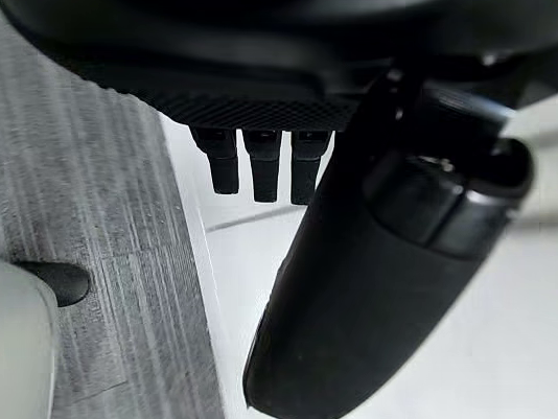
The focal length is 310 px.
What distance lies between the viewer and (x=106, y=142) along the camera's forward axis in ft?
1.841

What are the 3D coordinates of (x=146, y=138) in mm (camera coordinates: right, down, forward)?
(-247, -133, 595)

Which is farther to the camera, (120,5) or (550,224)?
(550,224)

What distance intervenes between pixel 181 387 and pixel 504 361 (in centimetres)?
56.7

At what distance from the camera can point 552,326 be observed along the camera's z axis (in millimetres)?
134

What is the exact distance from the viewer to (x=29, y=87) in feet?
1.690

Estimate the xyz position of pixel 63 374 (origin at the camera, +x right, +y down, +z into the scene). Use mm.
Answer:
(-338, 259, 485)

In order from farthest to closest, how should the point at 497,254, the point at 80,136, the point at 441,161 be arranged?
1. the point at 80,136
2. the point at 497,254
3. the point at 441,161

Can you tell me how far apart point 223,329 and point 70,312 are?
24.3cm

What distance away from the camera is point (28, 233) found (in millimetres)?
491

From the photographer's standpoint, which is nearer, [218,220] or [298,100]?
[298,100]

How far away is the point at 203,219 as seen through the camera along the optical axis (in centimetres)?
52.6

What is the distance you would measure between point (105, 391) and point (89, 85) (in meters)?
0.519

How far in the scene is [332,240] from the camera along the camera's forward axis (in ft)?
0.153

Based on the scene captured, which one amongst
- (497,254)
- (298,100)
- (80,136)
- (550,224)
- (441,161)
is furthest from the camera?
(80,136)

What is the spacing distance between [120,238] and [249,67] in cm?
57.6

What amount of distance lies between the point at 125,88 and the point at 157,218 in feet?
1.844

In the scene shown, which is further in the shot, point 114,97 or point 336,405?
point 114,97

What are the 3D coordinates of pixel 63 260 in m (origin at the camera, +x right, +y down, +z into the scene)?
(-0.348, 0.083, 0.508)

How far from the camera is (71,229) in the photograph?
519 millimetres

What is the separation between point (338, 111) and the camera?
2.90 inches

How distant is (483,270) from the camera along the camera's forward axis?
157mm

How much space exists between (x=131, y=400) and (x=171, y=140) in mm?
461
